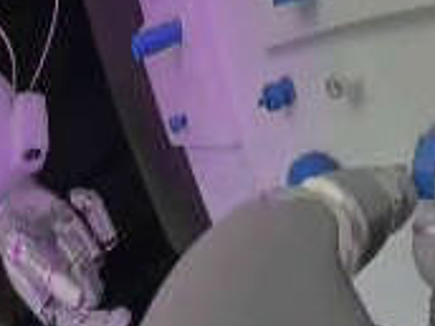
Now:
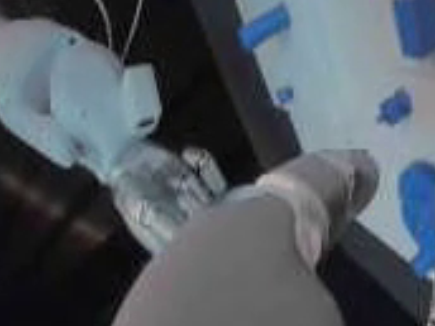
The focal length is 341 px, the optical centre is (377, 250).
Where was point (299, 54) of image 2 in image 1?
[190, 69]
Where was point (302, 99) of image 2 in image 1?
[194, 124]
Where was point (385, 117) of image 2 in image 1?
[267, 104]
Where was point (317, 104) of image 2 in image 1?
[207, 122]
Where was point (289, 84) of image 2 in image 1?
[182, 110]
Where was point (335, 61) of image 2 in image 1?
[222, 65]
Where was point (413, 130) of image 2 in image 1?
[295, 113]
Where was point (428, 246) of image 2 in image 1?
hidden
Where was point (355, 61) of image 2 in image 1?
[239, 57]
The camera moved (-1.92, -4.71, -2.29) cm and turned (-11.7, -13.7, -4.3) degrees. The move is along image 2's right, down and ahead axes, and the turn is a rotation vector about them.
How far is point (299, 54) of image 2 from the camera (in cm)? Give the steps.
Same point in image 1: (190, 69)
Lens distortion: too large to triangulate
Depth by eye: about 26.4 cm
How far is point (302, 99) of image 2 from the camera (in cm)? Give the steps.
Same point in image 1: (194, 124)
Lens distortion: too large to triangulate
Depth by eye: about 30.9 cm
